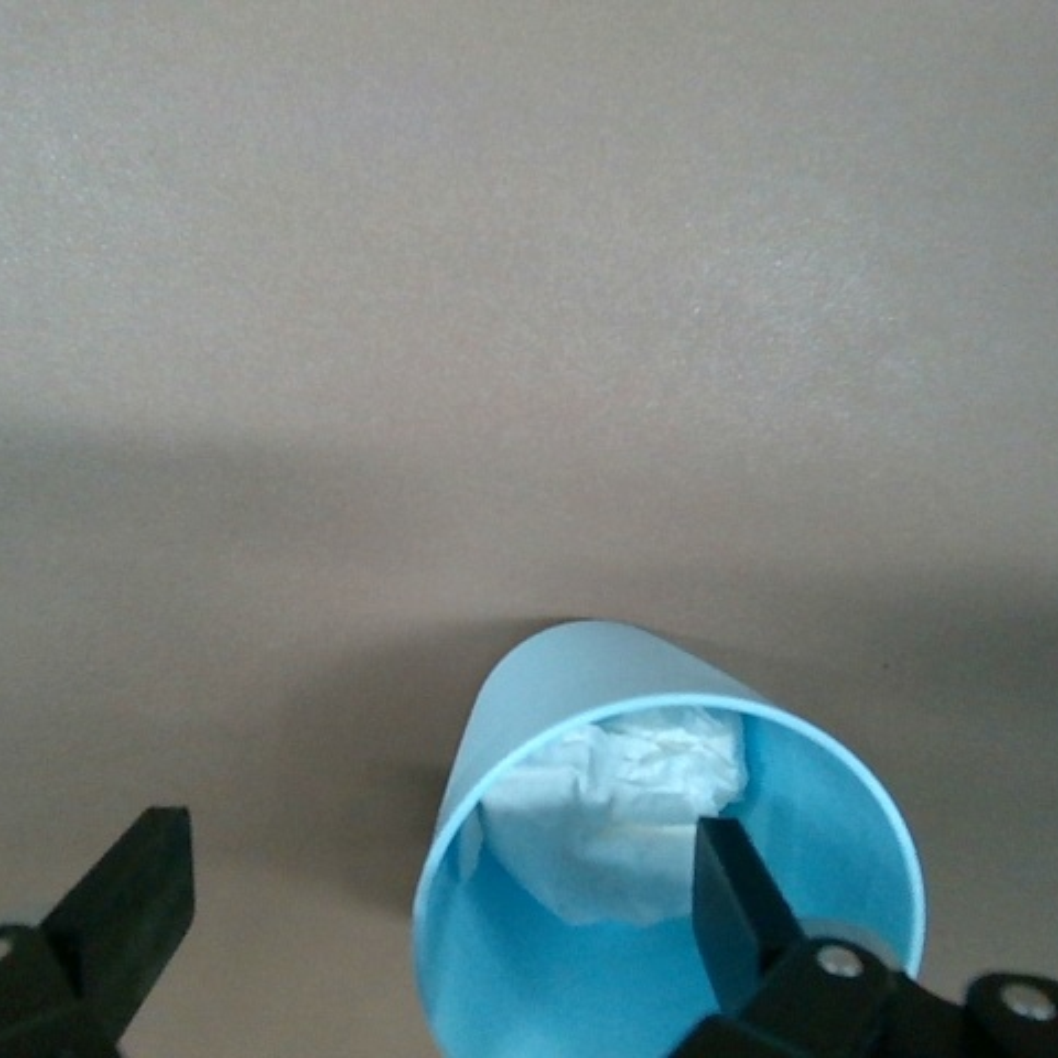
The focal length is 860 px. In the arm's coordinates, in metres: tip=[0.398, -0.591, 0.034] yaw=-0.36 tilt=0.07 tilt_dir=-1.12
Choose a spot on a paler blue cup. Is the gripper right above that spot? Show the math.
Paler blue cup: at (519, 981)
Spot straight below the gripper: (444, 861)
Gap right in the image ≈ 0.013 m
Gap up in the image ≈ -0.022 m
Image right, in the arm's axes = (cos(yaw), sin(yaw)) = (cos(-0.36), sin(-0.36)) = (0.936, -0.352)
Image up, in the arm's axes = (-sin(yaw), cos(yaw)) = (0.352, 0.936)
Move = gap right * image right + gap up * image up = 0.013 * (0.936, -0.352) + (-0.022) * (0.352, 0.936) = (0.004, -0.025) m
Target = tip + move = (0.398, -0.591) + (0.004, -0.025) = (0.402, -0.616) m
Length of the move = sqrt(0.004^2 + (-0.025)^2) = 0.025 m
Lined up (within 0.02 m)? 0.025 >= 0.02, so no
